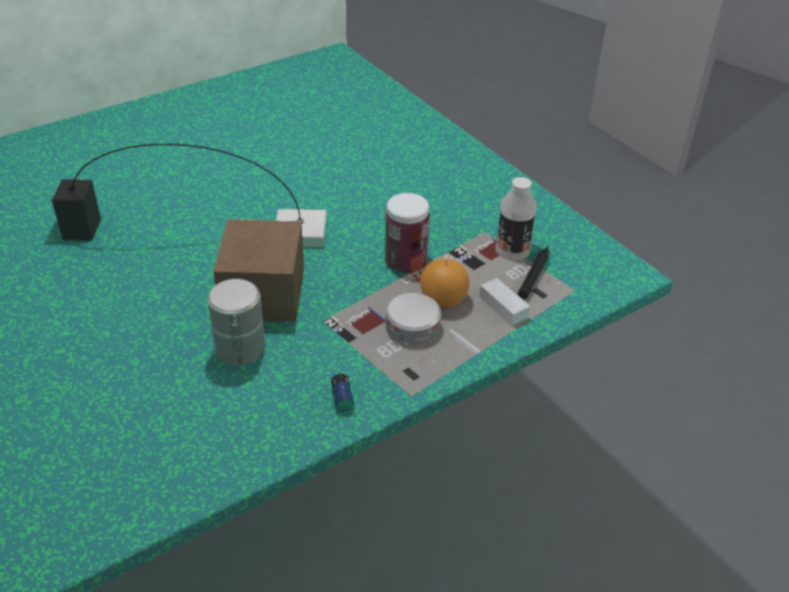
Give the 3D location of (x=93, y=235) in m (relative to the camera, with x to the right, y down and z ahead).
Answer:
(-0.515, -0.104, 1.538)

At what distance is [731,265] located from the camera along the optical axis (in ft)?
9.135

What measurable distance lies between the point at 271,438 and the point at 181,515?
0.160 metres

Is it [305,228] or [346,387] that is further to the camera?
[305,228]

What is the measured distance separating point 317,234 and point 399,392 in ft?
1.195

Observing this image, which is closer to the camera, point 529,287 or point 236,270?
point 236,270

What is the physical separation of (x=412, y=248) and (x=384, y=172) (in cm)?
31.2

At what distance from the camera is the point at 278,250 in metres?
1.373

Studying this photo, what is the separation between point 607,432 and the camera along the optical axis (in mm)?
2269

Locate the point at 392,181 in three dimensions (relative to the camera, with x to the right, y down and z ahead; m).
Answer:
(-0.005, -0.216, 1.693)

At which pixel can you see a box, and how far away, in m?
[264,262], 1.349 m

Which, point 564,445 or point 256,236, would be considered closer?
point 256,236

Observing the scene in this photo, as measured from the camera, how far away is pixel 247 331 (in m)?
1.279

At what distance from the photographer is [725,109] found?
352.0 cm

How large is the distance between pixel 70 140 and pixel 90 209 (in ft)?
1.073

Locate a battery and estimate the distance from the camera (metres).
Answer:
[342,392], 1.252 metres

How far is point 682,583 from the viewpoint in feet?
6.408

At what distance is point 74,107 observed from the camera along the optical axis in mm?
1836

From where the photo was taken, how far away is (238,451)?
3.948ft
